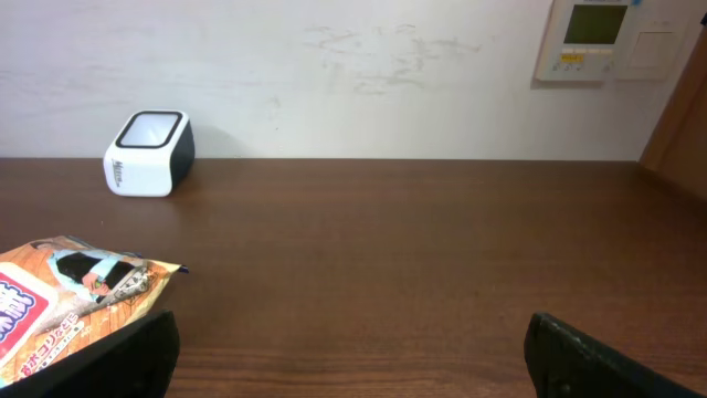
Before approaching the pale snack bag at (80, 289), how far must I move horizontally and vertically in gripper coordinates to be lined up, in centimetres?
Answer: Left: 18.2 centimeters; down: 8.3 centimeters.
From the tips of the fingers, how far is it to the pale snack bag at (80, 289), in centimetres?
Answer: Approx. 23.2 centimeters.
